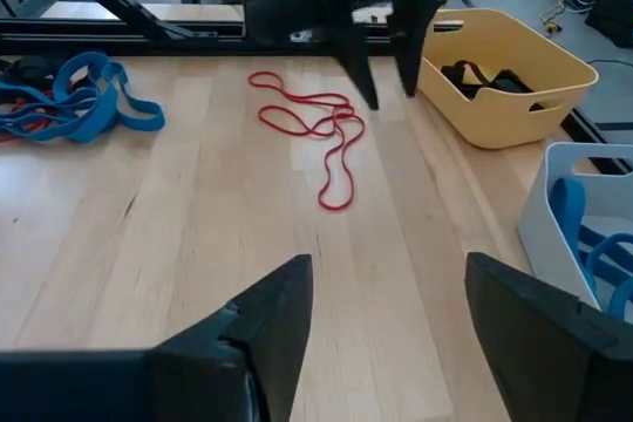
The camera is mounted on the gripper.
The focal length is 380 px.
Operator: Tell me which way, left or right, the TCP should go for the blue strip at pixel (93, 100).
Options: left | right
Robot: left
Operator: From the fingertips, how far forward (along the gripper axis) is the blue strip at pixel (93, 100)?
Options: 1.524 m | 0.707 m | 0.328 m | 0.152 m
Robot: 0.328 m
